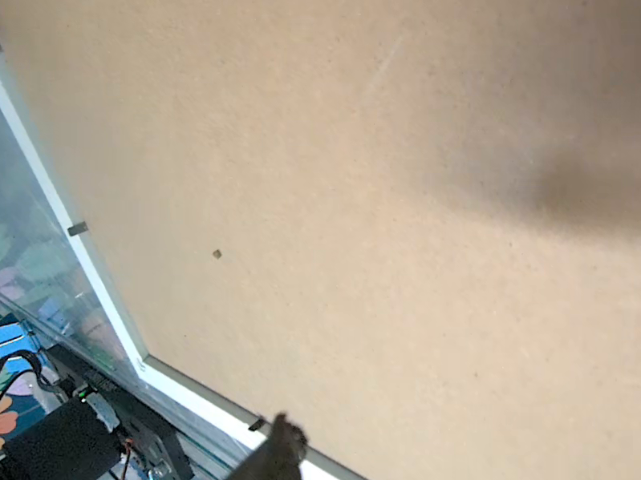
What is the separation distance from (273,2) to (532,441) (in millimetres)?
121

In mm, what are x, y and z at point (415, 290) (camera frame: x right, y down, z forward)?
(25, 12, 143)

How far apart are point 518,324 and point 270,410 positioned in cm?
16.9

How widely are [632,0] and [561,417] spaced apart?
9.8 centimetres

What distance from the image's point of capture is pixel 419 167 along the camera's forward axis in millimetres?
119

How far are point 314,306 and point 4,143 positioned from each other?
0.326 m

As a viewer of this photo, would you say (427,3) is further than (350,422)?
No

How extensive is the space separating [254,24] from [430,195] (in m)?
0.057

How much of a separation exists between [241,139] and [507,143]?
89mm

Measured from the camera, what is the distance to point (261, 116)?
15.4 centimetres

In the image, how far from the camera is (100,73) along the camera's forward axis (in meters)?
0.218

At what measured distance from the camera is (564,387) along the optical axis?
12.2 centimetres

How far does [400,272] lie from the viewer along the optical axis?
14.4cm

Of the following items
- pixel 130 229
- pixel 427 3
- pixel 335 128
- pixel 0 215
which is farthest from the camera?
pixel 0 215

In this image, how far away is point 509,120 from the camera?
3.76 inches

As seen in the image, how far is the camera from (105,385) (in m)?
0.553

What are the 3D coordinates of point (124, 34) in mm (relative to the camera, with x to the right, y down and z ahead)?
(-56, -60, 188)

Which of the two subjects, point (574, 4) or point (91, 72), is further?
point (91, 72)

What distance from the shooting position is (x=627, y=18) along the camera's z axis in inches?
2.72

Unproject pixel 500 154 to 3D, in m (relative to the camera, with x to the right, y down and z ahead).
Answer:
(0.034, -0.015, 0.101)

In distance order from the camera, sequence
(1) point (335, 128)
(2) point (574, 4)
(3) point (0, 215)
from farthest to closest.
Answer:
(3) point (0, 215) → (1) point (335, 128) → (2) point (574, 4)

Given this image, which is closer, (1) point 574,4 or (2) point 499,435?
(1) point 574,4

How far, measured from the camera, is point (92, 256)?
32.5 centimetres
